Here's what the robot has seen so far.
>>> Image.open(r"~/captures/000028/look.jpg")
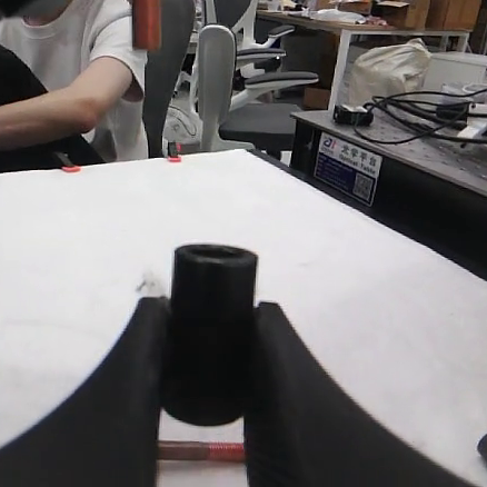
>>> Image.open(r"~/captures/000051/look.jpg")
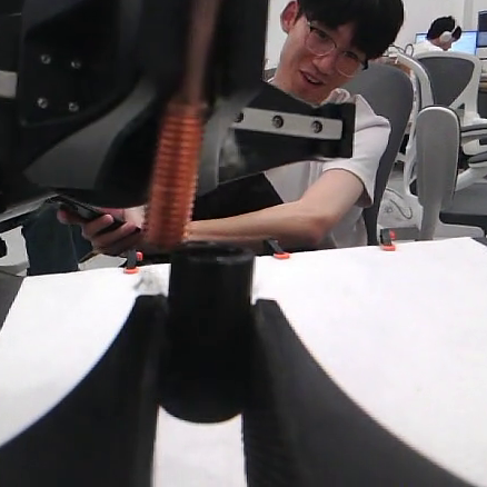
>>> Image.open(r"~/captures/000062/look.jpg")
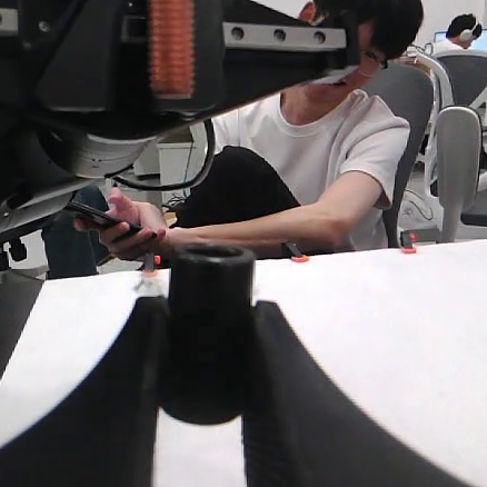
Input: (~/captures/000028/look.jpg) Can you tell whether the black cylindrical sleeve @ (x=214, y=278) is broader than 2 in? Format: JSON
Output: {"result": false}
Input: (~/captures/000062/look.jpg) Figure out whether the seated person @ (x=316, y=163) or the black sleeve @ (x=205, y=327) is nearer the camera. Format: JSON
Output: {"result": "black sleeve"}
